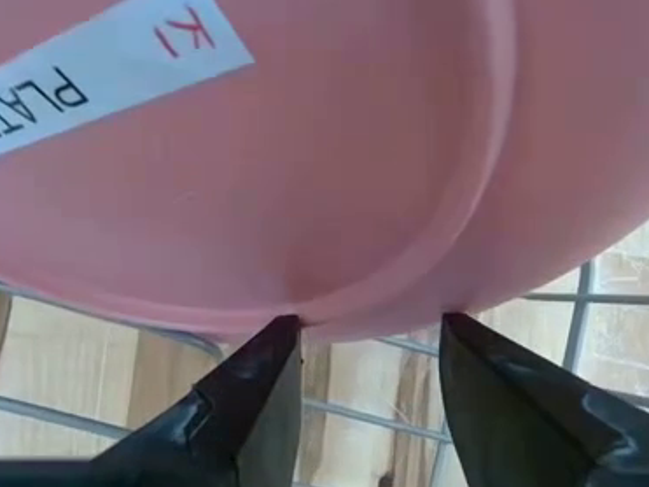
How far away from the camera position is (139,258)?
112 millimetres

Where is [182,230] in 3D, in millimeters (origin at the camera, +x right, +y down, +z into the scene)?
(-26, -2, 104)

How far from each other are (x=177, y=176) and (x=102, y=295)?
4.4 centimetres

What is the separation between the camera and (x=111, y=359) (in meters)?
0.19

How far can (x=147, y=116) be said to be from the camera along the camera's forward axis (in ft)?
0.28

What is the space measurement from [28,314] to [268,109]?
0.14 m

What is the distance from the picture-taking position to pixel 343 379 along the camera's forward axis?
0.20 metres

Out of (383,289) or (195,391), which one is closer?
(195,391)

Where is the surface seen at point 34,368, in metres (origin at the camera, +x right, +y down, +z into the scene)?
(-0.095, 0.041, 0.182)

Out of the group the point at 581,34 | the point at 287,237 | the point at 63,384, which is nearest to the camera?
the point at 581,34

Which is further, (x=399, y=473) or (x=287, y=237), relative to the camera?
(x=399, y=473)

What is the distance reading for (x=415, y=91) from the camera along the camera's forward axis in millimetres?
75

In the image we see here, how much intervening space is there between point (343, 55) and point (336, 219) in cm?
2.9

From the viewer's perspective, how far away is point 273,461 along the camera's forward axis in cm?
7.5

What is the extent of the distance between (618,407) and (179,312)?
8.6 centimetres

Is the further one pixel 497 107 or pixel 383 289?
pixel 383 289

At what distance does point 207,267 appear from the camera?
0.11 metres

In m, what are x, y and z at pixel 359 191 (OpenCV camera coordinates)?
(0.005, -0.008, 0.089)

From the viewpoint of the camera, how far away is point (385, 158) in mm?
83

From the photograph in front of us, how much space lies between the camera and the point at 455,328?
0.317 ft

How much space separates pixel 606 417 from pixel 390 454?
0.470 ft

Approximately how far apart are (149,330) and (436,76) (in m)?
0.15

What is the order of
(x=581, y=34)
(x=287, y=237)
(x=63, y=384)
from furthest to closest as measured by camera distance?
(x=63, y=384) > (x=287, y=237) > (x=581, y=34)
